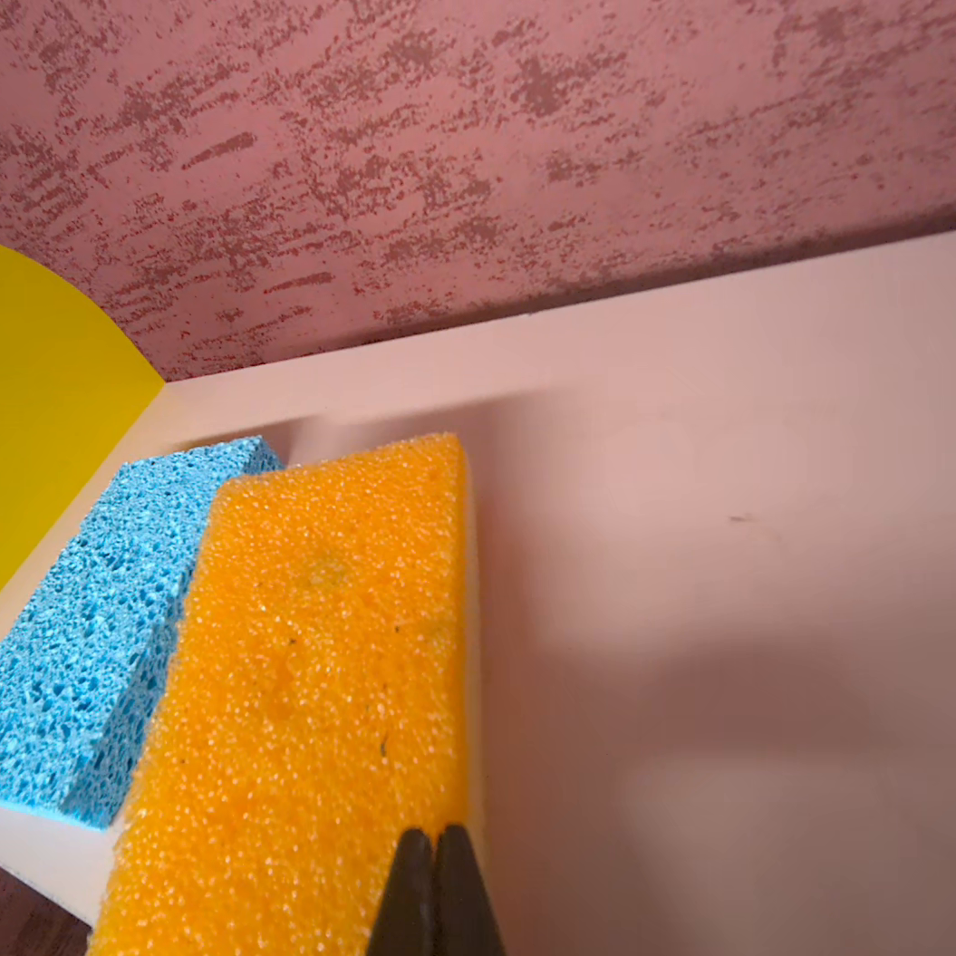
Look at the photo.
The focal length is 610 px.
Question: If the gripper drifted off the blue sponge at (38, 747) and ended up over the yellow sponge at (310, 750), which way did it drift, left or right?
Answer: Right.

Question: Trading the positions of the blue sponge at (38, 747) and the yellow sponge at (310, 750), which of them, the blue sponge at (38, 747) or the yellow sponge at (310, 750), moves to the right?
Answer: The blue sponge.

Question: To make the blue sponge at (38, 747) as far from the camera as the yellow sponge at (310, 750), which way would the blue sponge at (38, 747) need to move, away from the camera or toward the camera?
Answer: Toward the camera.

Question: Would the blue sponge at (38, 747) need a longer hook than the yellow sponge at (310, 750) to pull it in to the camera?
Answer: Yes.

